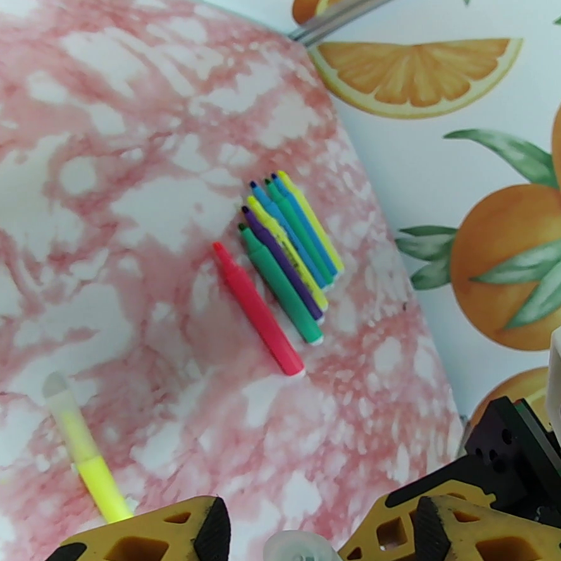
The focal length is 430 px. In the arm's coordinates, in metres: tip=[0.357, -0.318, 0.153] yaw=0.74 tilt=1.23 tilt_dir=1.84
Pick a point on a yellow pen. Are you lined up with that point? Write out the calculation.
Yellow pen: pixel (97, 479)
Where the gripper would land, going straight down: (67, 493)
Error right in the image ≈ 0.012 m
Error up in the image ≈ 0.011 m
Image right, in the arm's axes = (cos(yaw), sin(yaw)) = (cos(0.74), sin(0.74)) = (0.738, 0.674)
Image up, in the arm's axes = (-sin(yaw), cos(yaw)) = (-0.674, 0.738)
Move = error right × image right + error up × image up = 0.012 × (0.738, 0.674) + 0.011 × (-0.674, 0.738) = (0.001, 0.016) m
Target = tip + move = (0.357, -0.318) + (0.001, 0.016) = (0.358, -0.302) m
Distance to move = √(0.001² + 0.016²) = 0.016 m
Lined up (within 0.02 m)? 0.016 < 0.02, so yes
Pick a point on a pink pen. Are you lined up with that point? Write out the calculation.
Pink pen: pixel (258, 312)
Where the gripper would land, going straight down: (67, 493)
Error right in the image ≈ 0.119 m
Error up in the image ≈ 0.149 m
Image right, in the arm's axes = (cos(yaw), sin(yaw)) = (cos(0.74), sin(0.74)) = (0.738, 0.674)
Image up, in the arm's axes = (-sin(yaw), cos(yaw)) = (-0.674, 0.738)
Move = error right × image right + error up × image up = 0.119 × (0.738, 0.674) + 0.149 × (-0.674, 0.738) = (-0.013, 0.190) m
Target = tip + move = (0.357, -0.318) + (-0.013, 0.190) = (0.344, -0.128) m
Distance to move = √((-0.013)² + 0.190²) = 0.190 m
Lined up (within 0.02 m)? 0.190 ≥ 0.02, so no
